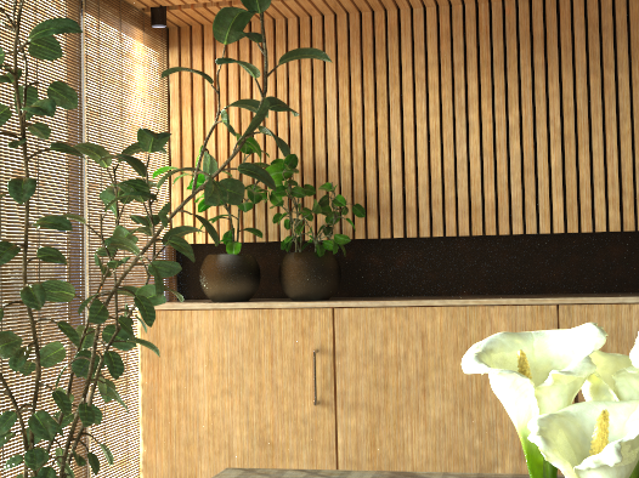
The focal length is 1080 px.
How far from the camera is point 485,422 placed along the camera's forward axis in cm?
595

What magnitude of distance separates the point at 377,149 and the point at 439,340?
4.86 ft

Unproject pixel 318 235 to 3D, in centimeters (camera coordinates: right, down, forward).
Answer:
(0, -2, 642)

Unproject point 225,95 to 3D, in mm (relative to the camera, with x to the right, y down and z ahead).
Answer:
(-608, -929, 6919)

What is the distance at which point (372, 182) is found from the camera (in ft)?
22.0

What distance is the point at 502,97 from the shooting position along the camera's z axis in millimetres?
6567

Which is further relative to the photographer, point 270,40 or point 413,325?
point 270,40

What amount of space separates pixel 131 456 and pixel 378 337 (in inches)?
62.7

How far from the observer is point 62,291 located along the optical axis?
16.9 ft

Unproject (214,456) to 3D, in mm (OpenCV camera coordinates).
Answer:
(-610, 1264, 6250)

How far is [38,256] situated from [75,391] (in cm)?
146

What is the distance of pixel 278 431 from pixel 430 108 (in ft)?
7.11

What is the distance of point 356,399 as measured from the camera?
6094 mm

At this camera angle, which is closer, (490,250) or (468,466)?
(468,466)

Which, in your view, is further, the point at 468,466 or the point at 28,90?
the point at 468,466

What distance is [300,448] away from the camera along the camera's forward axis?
615cm

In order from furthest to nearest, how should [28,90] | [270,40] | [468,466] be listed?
[270,40], [468,466], [28,90]

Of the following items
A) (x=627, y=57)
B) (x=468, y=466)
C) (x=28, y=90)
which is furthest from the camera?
(x=627, y=57)

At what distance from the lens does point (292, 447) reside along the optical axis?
6.16 m

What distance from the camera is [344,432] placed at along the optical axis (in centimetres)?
610

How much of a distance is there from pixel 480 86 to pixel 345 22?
37.0 inches

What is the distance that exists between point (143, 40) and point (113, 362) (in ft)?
9.26

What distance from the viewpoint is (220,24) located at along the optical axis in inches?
165
